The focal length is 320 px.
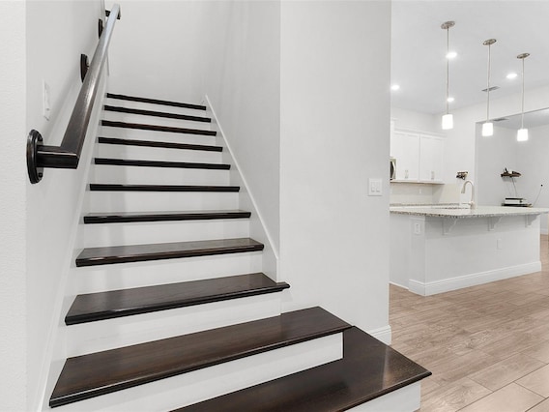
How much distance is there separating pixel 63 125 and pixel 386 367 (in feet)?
6.16

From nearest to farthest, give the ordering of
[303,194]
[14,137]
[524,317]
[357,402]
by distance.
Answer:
[14,137], [357,402], [303,194], [524,317]

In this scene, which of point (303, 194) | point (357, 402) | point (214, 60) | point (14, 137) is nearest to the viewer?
point (14, 137)

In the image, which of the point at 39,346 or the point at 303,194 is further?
the point at 303,194

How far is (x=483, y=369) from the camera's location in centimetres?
207

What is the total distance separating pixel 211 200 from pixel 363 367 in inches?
60.8

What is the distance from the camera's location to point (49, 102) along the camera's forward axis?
1.17 meters

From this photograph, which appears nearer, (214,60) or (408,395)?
(408,395)

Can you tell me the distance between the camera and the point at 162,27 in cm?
474

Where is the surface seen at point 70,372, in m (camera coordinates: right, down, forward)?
(-0.80, 0.65, 1.24)

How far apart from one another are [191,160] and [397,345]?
2341 millimetres

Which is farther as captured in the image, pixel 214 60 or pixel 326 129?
pixel 214 60

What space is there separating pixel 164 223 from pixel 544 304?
388 centimetres

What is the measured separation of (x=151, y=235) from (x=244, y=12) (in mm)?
1865

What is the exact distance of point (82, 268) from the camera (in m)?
1.59

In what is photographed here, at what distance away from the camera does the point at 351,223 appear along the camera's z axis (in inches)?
83.1

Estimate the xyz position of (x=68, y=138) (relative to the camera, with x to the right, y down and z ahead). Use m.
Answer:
(-0.62, -0.20, 0.96)

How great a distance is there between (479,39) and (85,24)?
4717 millimetres

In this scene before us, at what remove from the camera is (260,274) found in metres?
2.00

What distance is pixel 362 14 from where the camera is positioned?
2.09m

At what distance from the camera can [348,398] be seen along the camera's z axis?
1334mm

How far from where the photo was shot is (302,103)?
194 cm

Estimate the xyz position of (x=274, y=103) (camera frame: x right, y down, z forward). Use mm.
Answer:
(4, -634, 1942)
